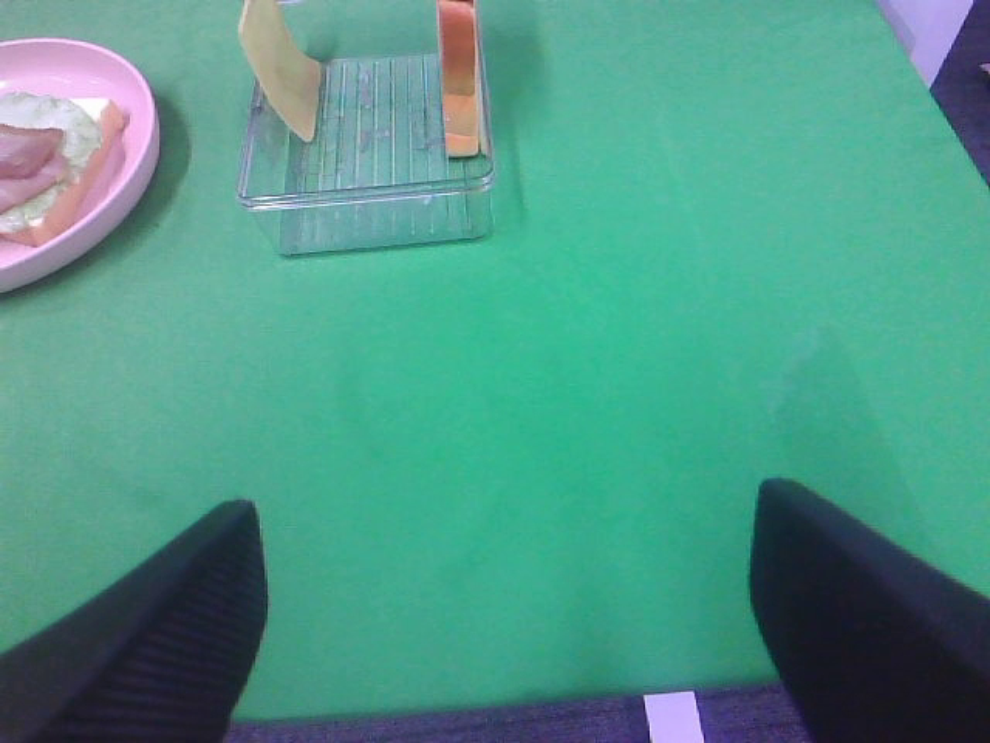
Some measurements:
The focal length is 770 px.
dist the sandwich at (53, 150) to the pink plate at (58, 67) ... 3.9in
